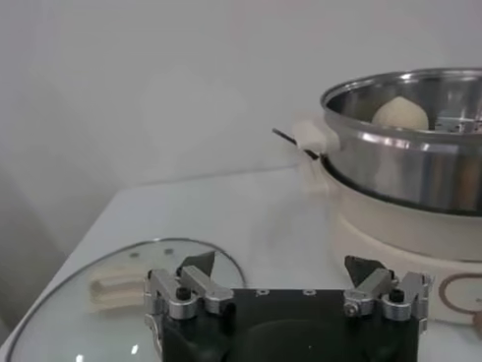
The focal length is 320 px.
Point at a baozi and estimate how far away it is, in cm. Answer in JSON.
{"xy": [399, 113], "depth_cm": 41.0}
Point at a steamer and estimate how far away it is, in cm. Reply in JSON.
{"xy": [459, 167], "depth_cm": 24.5}
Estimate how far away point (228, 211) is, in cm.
57.6
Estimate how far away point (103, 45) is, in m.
0.591
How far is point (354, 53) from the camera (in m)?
0.617
